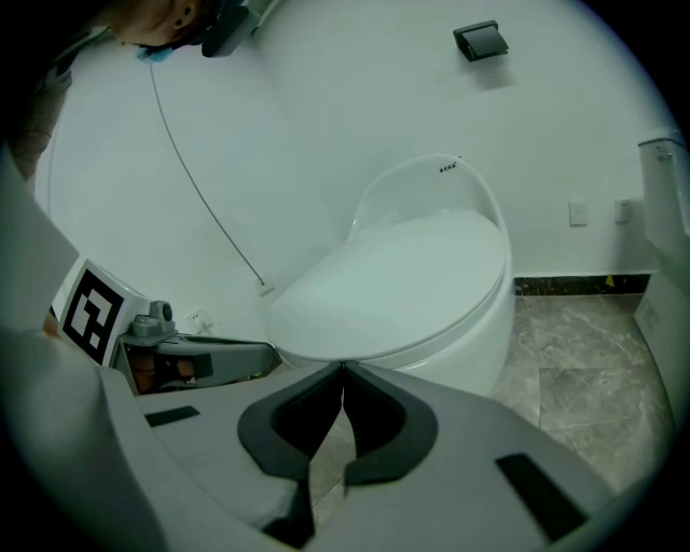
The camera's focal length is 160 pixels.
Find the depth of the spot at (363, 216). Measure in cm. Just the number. 52.2
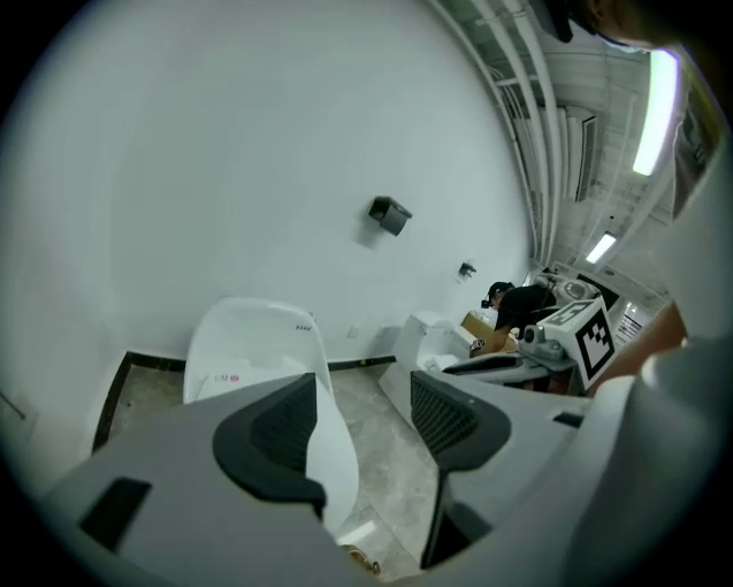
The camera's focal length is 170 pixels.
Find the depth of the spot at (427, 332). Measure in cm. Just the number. 97.3
